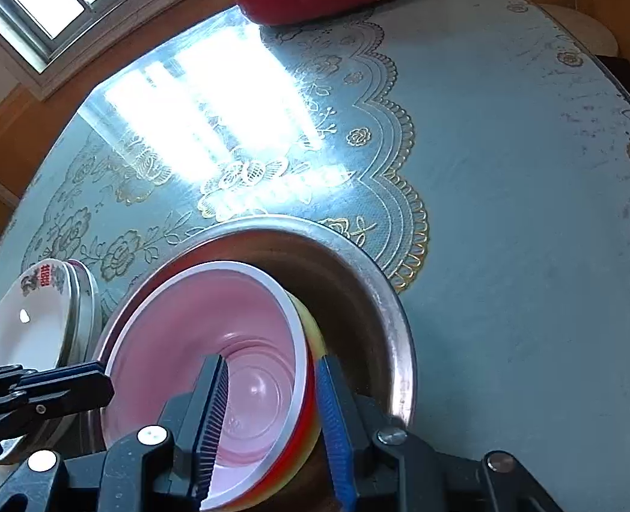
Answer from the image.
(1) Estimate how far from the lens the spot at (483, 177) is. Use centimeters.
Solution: Maybe 22 centimeters.
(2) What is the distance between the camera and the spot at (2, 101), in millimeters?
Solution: Close to 1421 millimeters.
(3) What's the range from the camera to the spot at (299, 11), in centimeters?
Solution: Around 42 centimeters.
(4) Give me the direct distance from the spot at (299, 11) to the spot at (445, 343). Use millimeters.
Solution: The distance is about 449 millimeters.
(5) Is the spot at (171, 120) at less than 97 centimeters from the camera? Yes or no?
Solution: Yes.
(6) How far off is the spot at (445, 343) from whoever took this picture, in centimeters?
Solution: The spot at (445, 343) sits about 17 centimeters away.
